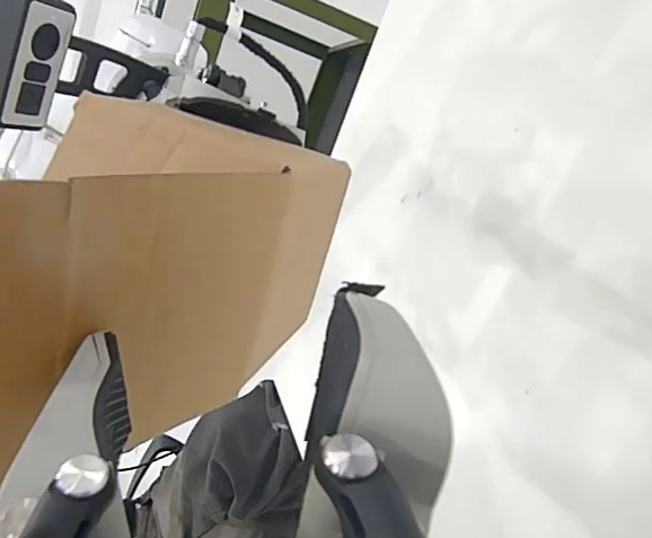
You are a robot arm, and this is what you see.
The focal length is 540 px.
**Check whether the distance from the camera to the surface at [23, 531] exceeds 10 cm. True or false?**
false

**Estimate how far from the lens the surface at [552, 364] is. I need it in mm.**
Estimated at 273 mm.

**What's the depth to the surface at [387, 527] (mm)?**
Estimated at 75 mm.

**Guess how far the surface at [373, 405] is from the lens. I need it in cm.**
Approximately 9.8 cm.

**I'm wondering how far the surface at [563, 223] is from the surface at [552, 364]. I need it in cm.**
7.3 cm

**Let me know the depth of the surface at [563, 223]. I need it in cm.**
Estimated at 29.5 cm.

